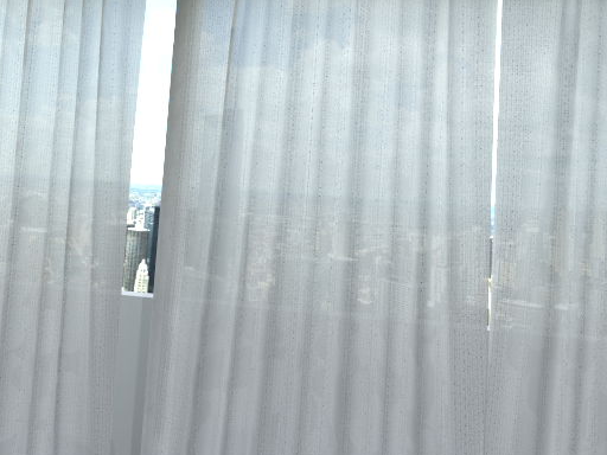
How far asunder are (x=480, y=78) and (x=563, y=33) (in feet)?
0.98

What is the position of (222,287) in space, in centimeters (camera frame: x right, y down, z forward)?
(-29, 21, 370)

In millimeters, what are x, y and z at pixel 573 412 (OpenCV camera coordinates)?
(833, 568, 3461)

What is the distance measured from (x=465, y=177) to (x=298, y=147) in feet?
1.87

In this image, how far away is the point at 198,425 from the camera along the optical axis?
3.67 metres

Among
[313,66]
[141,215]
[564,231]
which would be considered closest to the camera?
[564,231]

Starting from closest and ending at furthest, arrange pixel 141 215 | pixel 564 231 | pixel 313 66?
1. pixel 564 231
2. pixel 313 66
3. pixel 141 215

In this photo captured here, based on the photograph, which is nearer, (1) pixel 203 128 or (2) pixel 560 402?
(2) pixel 560 402

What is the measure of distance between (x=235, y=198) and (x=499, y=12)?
115cm

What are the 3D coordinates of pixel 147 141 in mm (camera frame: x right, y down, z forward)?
(-592, -325, 3947)

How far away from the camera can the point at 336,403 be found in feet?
11.8

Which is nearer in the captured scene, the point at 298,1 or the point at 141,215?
the point at 298,1

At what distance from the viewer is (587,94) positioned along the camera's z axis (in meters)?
3.50

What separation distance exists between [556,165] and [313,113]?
2.73ft

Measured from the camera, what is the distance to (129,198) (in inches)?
156

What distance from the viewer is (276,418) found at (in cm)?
366

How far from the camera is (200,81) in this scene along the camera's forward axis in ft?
12.3

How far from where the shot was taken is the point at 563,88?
3.45 metres

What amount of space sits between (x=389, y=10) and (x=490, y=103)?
0.48 meters

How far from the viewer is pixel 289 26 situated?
372 cm

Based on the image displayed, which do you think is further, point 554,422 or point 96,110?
point 96,110

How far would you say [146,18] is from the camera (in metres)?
3.96

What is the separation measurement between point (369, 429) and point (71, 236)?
1.26m
